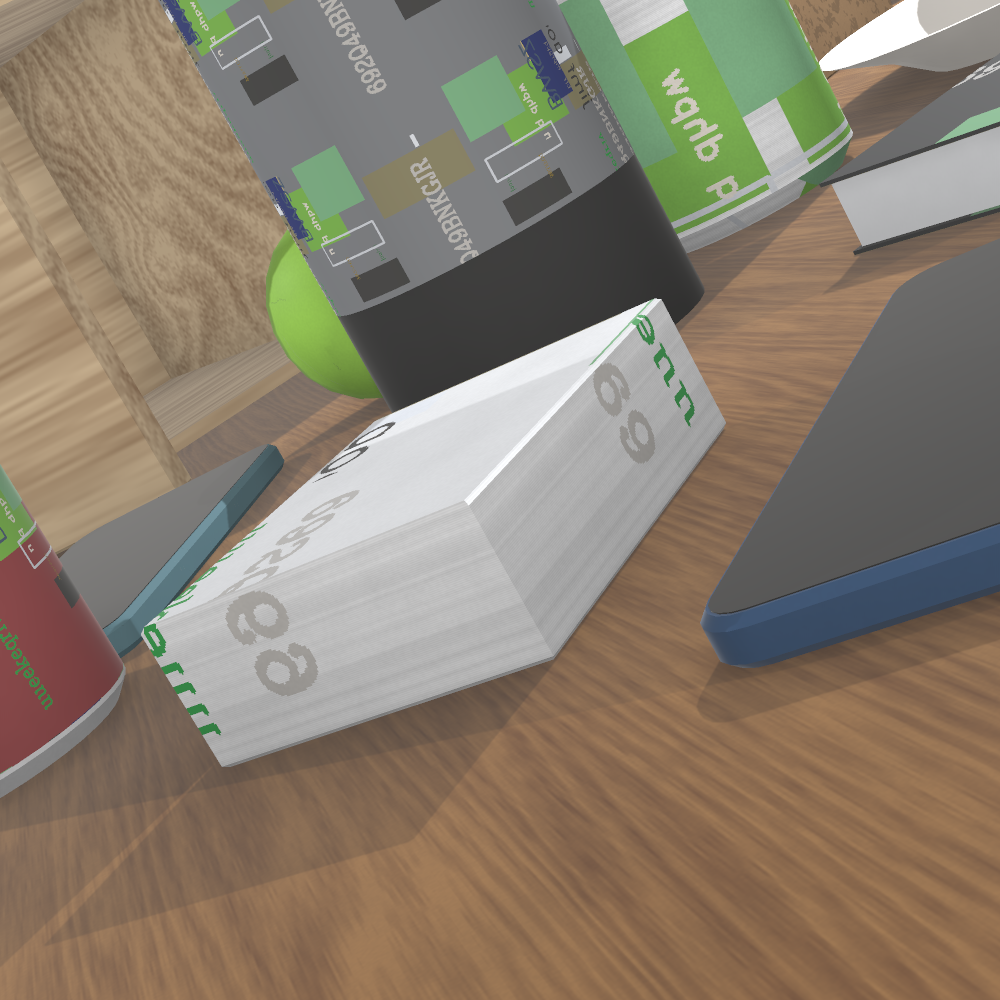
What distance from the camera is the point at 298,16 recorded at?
46.1 centimetres

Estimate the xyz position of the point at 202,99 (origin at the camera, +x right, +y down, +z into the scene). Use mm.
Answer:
(-128, -173, 853)

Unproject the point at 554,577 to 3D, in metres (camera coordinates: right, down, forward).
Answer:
(0.008, 0.012, 0.307)

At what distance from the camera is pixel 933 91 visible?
0.625 metres

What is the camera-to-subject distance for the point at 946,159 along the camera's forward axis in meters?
0.428

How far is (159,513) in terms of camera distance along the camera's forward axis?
0.585 metres

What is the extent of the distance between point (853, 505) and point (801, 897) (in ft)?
0.278

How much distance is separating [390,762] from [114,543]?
0.976 feet

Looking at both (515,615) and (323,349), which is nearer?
(515,615)

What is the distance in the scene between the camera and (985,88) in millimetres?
458

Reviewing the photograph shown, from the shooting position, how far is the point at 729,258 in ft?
1.767

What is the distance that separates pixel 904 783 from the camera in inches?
8.08

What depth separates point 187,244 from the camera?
92.6cm

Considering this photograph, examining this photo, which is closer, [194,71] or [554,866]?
[554,866]

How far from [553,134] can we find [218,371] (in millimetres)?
464

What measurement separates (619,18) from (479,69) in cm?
9.8

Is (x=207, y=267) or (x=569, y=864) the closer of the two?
(x=569, y=864)
